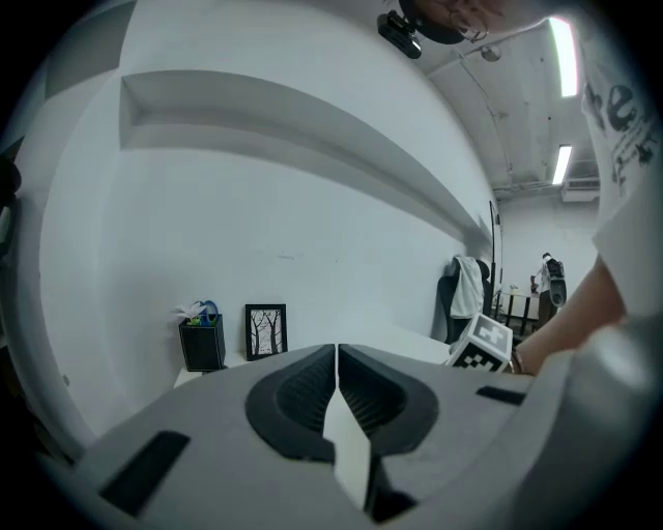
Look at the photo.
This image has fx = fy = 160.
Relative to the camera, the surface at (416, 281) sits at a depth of 81.6 centimeters.
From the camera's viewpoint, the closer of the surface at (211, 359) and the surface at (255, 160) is the surface at (211, 359).
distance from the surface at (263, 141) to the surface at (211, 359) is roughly 62.4 centimeters
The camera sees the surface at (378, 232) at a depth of 64.7 centimeters.
